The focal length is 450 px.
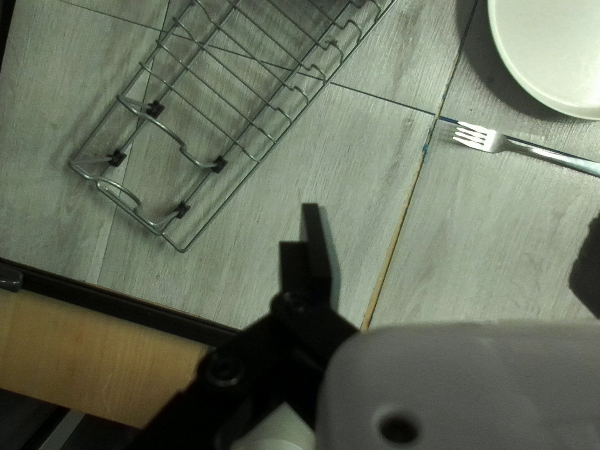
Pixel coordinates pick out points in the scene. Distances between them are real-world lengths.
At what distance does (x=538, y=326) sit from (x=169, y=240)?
1.515 feet

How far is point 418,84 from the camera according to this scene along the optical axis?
490 mm

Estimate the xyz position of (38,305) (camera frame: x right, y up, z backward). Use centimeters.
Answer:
(-30.9, -9.5, -51.2)

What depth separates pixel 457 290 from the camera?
0.524m

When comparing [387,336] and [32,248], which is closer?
[387,336]

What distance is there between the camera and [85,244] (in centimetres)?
50.3

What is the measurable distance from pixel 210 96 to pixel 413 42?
0.733 feet

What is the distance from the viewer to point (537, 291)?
0.527 metres

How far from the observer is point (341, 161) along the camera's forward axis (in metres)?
0.499

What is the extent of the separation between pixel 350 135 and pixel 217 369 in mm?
428

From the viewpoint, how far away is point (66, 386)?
52.7 centimetres

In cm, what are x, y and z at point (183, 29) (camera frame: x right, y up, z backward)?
(-12.5, 20.9, -47.3)

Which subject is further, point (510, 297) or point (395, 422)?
point (510, 297)

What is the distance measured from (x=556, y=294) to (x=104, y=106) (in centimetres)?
55.0

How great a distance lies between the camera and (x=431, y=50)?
0.486m

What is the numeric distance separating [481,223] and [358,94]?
7.79 inches

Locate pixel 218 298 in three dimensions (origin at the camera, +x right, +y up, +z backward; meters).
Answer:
(-0.095, -0.085, -0.516)

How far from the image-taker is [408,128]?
0.496 meters

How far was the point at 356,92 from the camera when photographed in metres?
0.489

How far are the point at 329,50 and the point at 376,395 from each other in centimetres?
46.3

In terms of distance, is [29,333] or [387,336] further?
[29,333]
